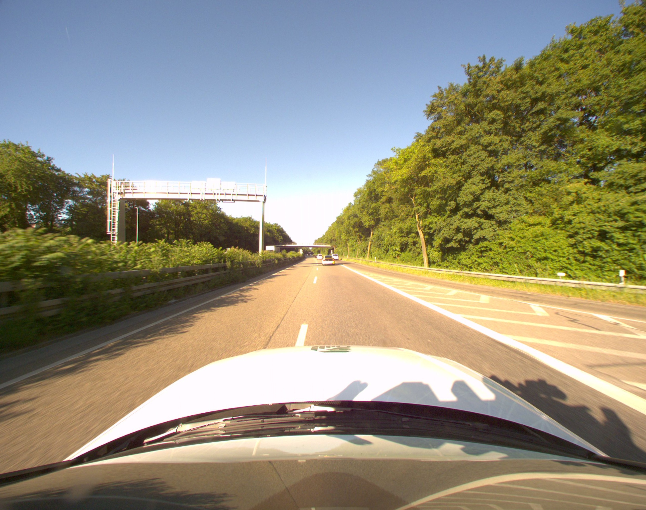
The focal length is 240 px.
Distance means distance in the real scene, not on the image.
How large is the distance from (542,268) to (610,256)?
122 inches

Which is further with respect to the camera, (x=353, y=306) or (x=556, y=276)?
(x=556, y=276)

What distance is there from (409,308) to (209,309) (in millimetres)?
5667

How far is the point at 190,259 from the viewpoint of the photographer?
33.7 ft

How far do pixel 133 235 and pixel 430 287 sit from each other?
5560 cm

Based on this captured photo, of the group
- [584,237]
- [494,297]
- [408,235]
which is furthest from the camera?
[408,235]

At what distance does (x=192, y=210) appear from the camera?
198 feet

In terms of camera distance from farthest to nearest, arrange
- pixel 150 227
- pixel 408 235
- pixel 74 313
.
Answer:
pixel 150 227 → pixel 408 235 → pixel 74 313

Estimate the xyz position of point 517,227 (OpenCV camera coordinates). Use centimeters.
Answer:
(1170, -158, 1493)

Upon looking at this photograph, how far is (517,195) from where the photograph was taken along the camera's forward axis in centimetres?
1568

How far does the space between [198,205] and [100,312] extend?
6609 centimetres

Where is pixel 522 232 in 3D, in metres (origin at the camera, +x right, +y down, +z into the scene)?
(11.83, -1.28, 14.70)

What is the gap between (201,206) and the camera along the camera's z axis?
60352 millimetres

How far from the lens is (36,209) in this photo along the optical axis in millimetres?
37588

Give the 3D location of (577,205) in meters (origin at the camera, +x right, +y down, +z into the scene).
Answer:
(13.21, -2.52, 12.77)

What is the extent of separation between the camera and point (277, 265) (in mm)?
28749

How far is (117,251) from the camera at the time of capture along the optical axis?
6.22 metres

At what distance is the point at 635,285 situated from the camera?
888 cm

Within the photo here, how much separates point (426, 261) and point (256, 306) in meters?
21.8

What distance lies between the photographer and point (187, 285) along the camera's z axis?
31.2 ft

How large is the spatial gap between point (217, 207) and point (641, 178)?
68.1 meters

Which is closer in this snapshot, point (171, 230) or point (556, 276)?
point (556, 276)
